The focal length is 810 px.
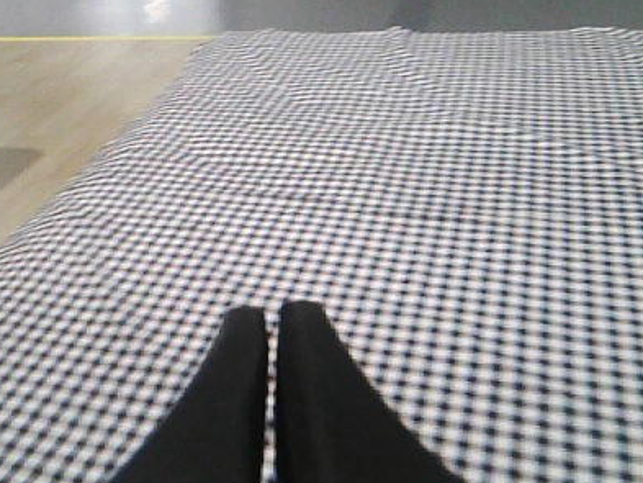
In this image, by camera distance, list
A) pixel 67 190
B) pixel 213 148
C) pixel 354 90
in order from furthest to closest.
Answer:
pixel 354 90 → pixel 213 148 → pixel 67 190

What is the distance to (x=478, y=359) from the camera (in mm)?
791

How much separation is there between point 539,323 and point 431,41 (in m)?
0.893

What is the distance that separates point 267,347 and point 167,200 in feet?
3.397

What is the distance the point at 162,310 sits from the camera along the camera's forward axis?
0.895 m

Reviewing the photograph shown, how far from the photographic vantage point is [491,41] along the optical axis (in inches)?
60.56

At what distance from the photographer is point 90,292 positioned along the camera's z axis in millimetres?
939

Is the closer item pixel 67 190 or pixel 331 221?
pixel 331 221

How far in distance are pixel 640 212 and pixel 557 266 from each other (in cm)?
15.8

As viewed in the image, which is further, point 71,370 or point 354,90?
point 354,90

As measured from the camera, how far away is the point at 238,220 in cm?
105.3

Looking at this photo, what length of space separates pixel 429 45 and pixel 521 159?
1.699 feet

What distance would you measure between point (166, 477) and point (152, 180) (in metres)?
1.128

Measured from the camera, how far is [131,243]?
1024 millimetres

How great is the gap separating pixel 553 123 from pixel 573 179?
0.575ft

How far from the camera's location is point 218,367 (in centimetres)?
10.1

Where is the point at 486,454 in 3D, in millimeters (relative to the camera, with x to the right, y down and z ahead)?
(134, 172, 697)

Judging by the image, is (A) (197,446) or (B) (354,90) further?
(B) (354,90)

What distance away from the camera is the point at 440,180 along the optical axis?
3.602 feet

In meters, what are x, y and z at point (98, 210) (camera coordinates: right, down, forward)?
(-0.307, -0.042, 1.103)

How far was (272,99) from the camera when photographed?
55.35 inches

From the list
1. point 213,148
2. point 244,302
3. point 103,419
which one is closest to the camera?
point 103,419

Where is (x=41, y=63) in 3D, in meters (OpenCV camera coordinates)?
(-1.222, -0.777, 3.427)
